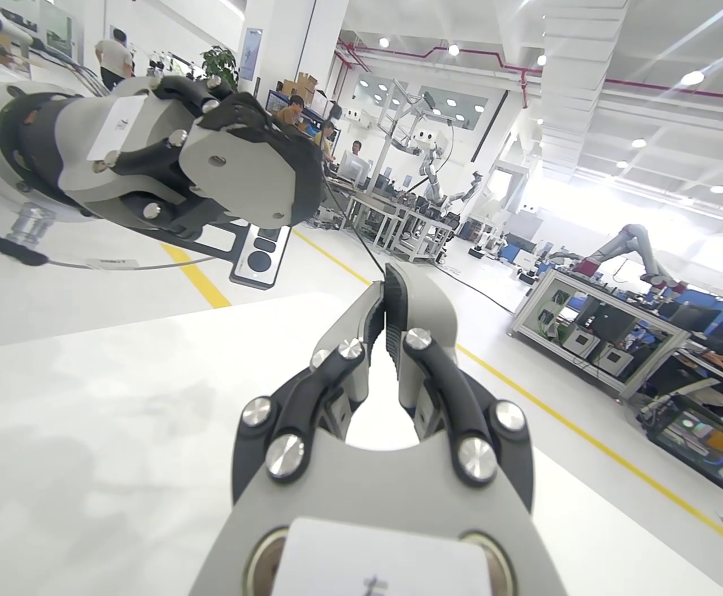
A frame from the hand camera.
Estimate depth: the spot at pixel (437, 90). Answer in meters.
6.1 m
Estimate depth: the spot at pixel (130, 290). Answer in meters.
1.3 m
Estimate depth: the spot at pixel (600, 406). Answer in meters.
2.3 m
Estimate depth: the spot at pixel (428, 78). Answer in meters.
6.0 m
